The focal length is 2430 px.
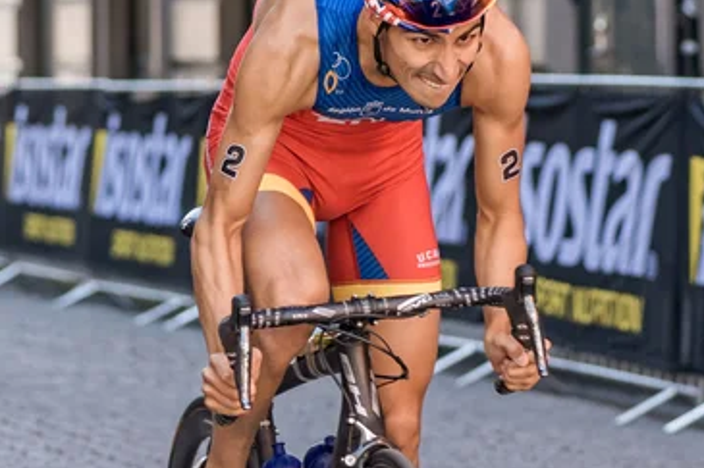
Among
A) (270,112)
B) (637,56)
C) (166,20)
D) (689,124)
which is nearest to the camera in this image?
(270,112)

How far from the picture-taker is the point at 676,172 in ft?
35.2

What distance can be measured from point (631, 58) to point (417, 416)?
37.3 feet

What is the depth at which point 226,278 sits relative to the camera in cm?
487

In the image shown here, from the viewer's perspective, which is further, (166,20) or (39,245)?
(166,20)

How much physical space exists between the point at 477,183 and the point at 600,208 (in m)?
6.08

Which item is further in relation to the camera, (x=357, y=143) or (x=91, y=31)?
(x=91, y=31)

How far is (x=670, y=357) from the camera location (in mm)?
10734

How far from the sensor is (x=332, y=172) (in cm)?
515

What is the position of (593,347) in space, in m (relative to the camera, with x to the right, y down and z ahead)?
(1.12, 0.53, 11.31)

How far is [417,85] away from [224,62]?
18.4 meters

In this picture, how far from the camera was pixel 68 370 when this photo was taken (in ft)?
41.1

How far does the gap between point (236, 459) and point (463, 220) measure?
273 inches

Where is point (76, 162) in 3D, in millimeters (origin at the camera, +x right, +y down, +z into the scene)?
(-1845, -478, 16261)

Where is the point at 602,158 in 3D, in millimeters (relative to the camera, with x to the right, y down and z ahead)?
(1149, -344, 11187)

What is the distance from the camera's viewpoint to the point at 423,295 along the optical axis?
15.3ft

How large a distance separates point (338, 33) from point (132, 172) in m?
10.7

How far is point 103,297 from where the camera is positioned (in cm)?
1654

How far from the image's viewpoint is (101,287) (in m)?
16.1

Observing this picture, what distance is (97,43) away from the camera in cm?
2472

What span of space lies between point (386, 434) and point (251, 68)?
786mm

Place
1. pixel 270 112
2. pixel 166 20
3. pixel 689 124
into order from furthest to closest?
pixel 166 20 > pixel 689 124 > pixel 270 112

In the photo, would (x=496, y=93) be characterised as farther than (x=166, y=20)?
No
